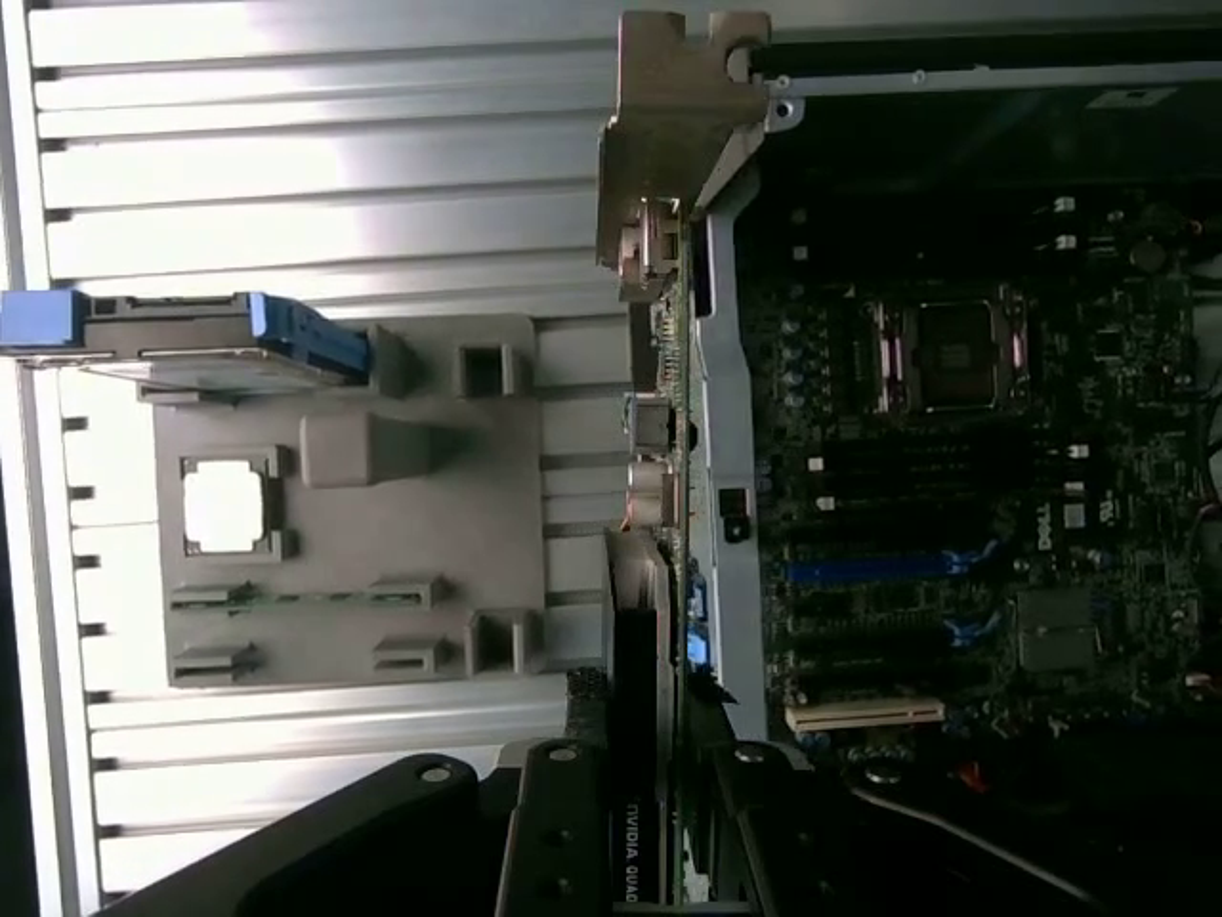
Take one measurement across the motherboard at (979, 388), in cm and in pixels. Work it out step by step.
Physical span ≈ 30.7 cm
Edge pixels: (965, 195), (1007, 736)
Apparent span = √((1007 - 965)² + (736 - 195)²) = 543 px
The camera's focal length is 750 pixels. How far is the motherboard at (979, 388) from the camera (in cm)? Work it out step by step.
Distance from the camera = focal length × physical span / apparent span = 750 × 30.7 / 543 = 42.4 cm
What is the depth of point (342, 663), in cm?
43.1
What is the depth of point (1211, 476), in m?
0.42
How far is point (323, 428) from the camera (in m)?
0.29
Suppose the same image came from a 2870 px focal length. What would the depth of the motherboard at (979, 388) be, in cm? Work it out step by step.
Distance from the camera = focal length × physical span / apparent span = 2870 × 30.7 / 543 = 162.3 cm
